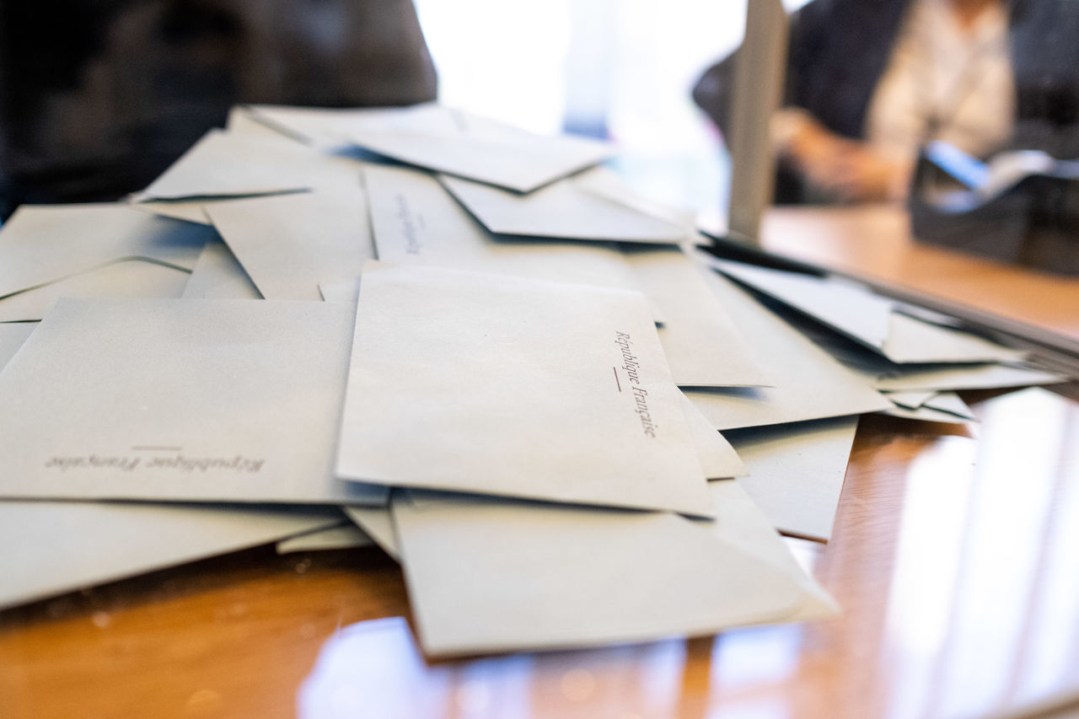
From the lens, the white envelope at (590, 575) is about 27.0 cm away.
